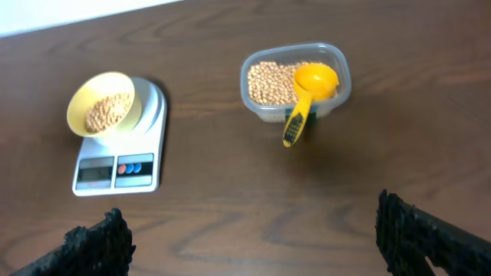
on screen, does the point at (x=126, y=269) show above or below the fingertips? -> Below
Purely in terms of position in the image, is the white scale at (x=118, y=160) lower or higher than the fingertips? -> Higher
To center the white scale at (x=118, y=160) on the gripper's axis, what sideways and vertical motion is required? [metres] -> left 0.212; down 0.139
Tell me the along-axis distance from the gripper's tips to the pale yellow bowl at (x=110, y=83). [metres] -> 0.360
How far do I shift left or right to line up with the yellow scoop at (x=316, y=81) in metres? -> right 0.108
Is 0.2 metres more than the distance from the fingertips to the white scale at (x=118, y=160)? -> Nope
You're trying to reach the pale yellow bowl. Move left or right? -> left
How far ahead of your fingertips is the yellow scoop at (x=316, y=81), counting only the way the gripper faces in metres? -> 0.302
